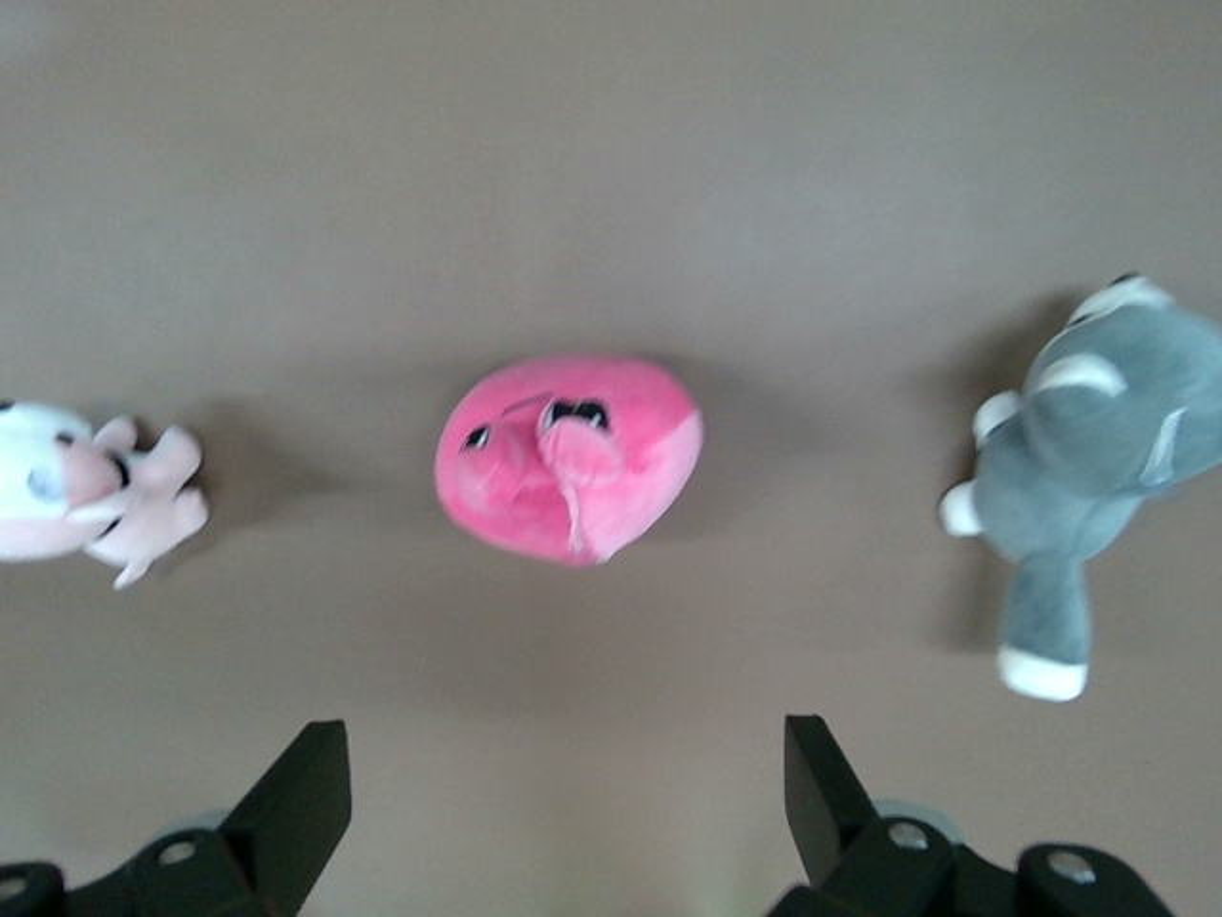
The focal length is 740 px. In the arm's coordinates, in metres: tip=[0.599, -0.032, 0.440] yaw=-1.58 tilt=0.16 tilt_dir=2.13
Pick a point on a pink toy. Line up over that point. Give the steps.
Pink toy: pixel (566, 453)
Going straight down, the gripper lands at: (663, 452)
Gap right in the picture ≈ -0.050 m
Gap up in the picture ≈ 0.012 m
Picture right, in the arm's axes = (cos(yaw), sin(yaw)) = (cos(-1.58), sin(-1.58)) = (-0.009, -1.000)
Picture up, in the arm's axes = (-sin(yaw), cos(yaw)) = (1.000, -0.009)
Move = gap right * picture right + gap up * picture up = -0.050 * (-0.009, -1.000) + 0.012 * (1.000, -0.009) = (0.012, 0.050) m
Target = tip + move = (0.599, -0.032) + (0.012, 0.050) = (0.611, 0.018) m
Length of the move = sqrt(0.012^2 + 0.050^2) = 0.051 m
Already lined up (within 0.02 m)? 0.051 >= 0.02, so no
